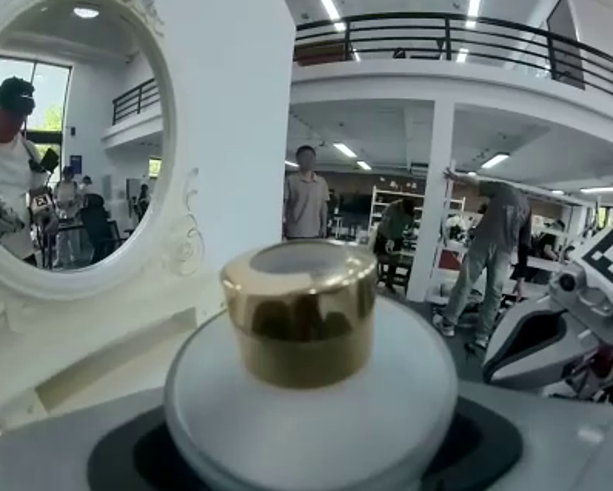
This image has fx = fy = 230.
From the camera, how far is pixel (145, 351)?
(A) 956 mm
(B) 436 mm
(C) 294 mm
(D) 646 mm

B

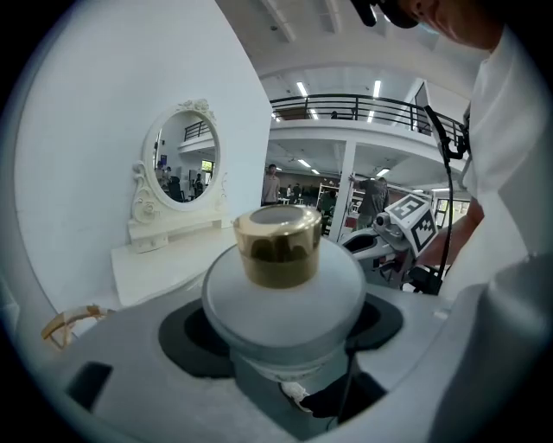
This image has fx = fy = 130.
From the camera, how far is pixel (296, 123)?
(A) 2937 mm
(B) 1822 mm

A

